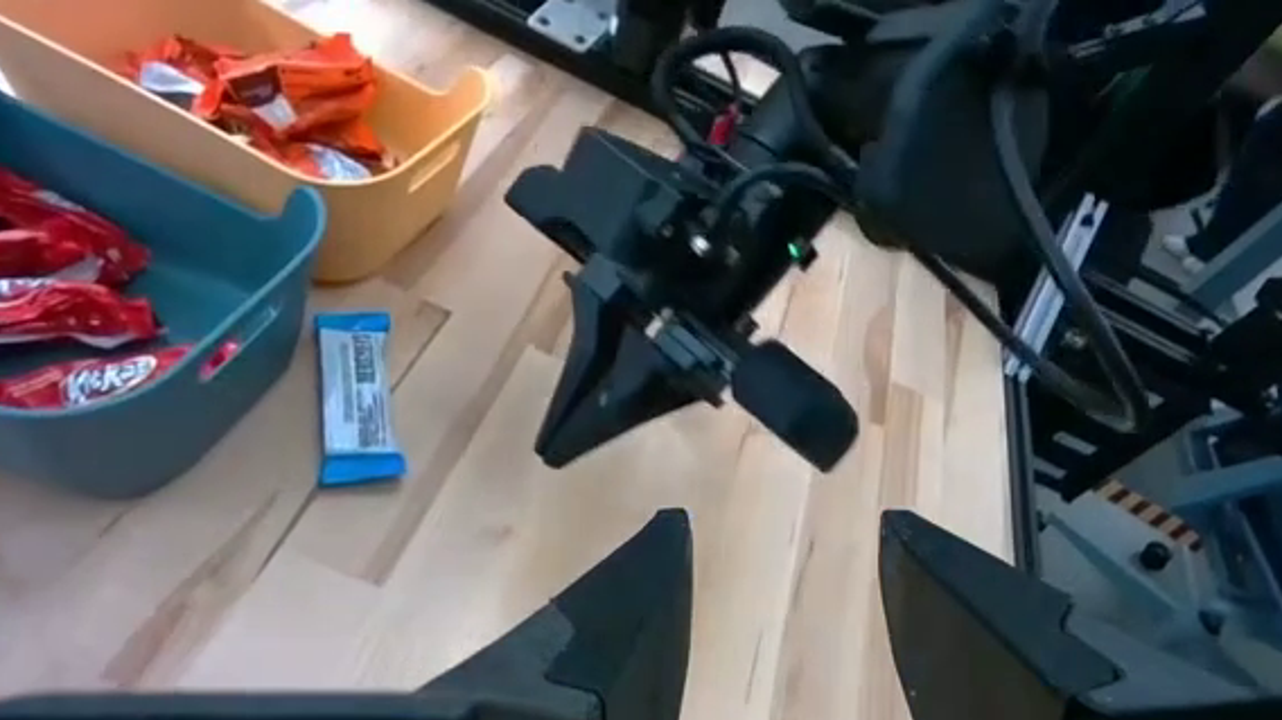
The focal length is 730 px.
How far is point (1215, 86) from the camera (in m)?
0.49
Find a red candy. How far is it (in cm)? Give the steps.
Location: (46, 308)
Endpoints: (75, 340), (77, 284)
Span in the image = √((77 − 75)² + (340 − 284)²) = 56 px
Actual span ≈ 2.3 cm
Depth = focal length × actual span ÷ span in the image = 730 × 2.3 ÷ 56 = 30.0 cm
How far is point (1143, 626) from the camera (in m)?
1.57
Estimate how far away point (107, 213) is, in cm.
33.6
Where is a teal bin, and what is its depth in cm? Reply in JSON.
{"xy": [222, 283], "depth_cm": 34.5}
